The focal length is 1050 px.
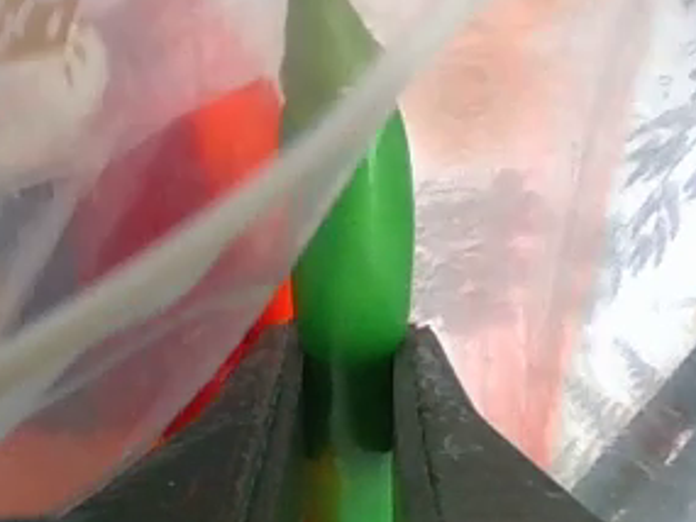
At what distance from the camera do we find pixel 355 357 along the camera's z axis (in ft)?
0.42

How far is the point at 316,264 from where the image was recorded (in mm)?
123

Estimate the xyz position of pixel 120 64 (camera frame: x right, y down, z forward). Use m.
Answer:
(-0.053, -0.046, 0.245)

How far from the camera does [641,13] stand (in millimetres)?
295

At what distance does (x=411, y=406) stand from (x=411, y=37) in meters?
0.18

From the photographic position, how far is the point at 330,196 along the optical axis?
11.8cm

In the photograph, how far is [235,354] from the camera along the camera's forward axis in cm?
14.0

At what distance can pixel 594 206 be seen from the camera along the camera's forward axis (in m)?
0.30

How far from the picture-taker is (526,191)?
294mm

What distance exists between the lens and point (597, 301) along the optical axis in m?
0.31

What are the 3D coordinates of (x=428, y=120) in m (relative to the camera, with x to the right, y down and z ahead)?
(0.022, -0.038, 0.282)

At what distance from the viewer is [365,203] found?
119 millimetres

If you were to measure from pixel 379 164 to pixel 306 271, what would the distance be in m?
0.02

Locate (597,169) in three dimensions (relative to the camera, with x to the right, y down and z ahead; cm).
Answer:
(7.1, -2.6, 29.9)

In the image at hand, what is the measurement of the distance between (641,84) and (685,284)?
6.2cm
